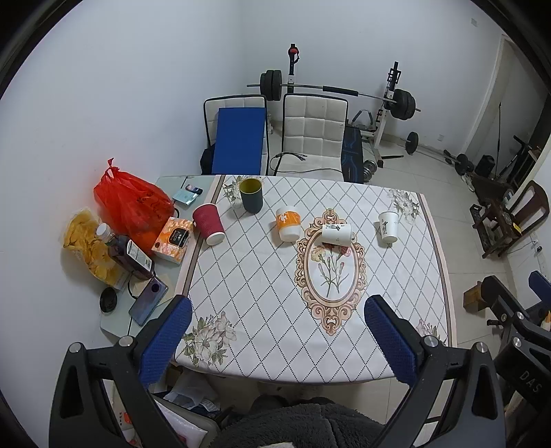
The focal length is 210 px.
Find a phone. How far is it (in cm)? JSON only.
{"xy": [148, 302], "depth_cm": 52.4}
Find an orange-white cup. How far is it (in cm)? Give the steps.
Location: (288, 223)
Edges: (276, 225), (300, 224)
Size in pixels = sqrt((300 - 276)^2 + (225 - 224)^2) = 24 px
Actual size ≈ 7.2 cm
Depth = focal length * actual size / size in pixels = 210 * 7.2 / 24 = 63.0 cm
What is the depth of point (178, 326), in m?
0.097
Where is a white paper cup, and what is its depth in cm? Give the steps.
Location: (337, 234)
Edges: (321, 232), (352, 235)
Size in pixels = sqrt((352 - 321)^2 + (235 - 232)^2) = 31 px
Actual size ≈ 9.1 cm
Depth = focal length * actual size / size in pixels = 210 * 9.1 / 31 = 61.6 cm
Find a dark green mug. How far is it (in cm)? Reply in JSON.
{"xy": [251, 195], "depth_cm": 63.8}
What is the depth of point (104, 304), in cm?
50.1
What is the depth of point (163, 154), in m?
0.845
